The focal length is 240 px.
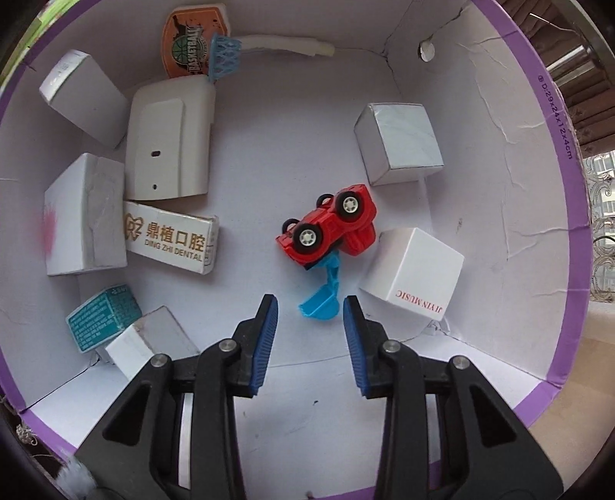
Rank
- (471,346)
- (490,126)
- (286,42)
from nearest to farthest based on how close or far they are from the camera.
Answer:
(490,126) < (471,346) < (286,42)

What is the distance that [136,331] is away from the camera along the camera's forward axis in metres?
0.092

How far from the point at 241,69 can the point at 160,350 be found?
0.197 metres

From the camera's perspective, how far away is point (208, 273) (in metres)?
0.137

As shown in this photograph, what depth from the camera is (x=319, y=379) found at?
0.128 m

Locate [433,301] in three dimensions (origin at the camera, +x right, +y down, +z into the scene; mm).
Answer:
(65, 33, 111)

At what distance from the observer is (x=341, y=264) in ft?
0.481

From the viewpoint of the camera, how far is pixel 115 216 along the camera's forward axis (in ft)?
0.348

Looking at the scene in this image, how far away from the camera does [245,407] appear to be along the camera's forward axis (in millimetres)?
104

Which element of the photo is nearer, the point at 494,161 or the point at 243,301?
the point at 494,161

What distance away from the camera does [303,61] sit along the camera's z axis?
0.145 metres

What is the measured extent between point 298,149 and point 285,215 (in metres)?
0.043

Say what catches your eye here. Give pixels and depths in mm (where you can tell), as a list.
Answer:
- blue net [225, 56]
- purple-rimmed cardboard bin [554, 162]
- blue scoop [323, 304]: 137 mm

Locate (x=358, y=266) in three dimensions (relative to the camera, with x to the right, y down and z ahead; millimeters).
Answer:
(30, 18, 148)

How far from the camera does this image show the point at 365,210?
11.2cm

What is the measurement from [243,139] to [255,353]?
0.126 meters

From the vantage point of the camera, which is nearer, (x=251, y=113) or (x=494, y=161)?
(x=494, y=161)

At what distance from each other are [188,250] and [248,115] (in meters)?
0.096
